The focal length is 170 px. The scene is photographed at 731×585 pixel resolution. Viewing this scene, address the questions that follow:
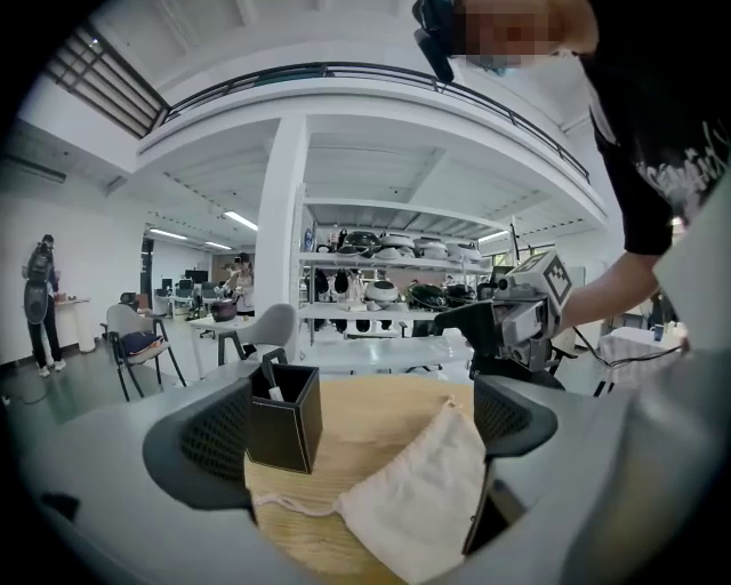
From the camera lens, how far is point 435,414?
0.273 meters

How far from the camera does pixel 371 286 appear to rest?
1482mm

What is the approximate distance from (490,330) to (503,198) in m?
3.469

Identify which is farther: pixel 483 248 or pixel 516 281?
pixel 483 248

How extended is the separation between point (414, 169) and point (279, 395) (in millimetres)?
2727

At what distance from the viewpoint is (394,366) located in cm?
133.5

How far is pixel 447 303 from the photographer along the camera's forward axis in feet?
4.792

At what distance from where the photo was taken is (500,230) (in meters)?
1.383

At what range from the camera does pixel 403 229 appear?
1792mm

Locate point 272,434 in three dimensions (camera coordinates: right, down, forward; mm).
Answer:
(-104, 152, 142)

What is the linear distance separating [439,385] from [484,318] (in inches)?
8.56

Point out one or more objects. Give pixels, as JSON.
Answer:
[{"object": "drawstrings", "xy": [294, 503]}]

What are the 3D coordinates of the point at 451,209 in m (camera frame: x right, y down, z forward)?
(1.683, -1.728, 3.105)

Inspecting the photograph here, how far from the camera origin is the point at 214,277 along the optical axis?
16.909ft

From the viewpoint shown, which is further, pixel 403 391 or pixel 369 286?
pixel 369 286

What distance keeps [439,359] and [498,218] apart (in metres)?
3.265

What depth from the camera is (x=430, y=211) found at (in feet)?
4.135

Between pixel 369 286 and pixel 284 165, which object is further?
pixel 369 286
